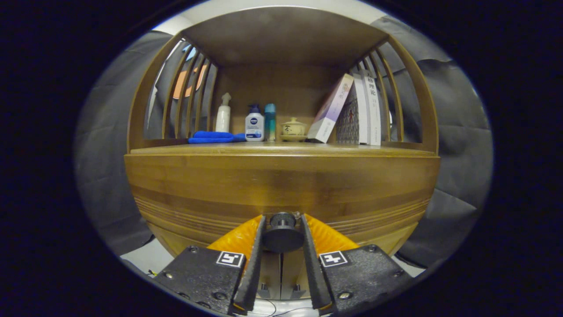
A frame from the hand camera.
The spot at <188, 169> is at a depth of 13.0 cm.
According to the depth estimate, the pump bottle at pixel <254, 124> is 43.6 cm from the camera.
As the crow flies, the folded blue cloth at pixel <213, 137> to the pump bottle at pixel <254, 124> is 14.9 cm.
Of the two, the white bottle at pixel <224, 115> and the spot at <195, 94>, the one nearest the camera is the spot at <195, 94>.
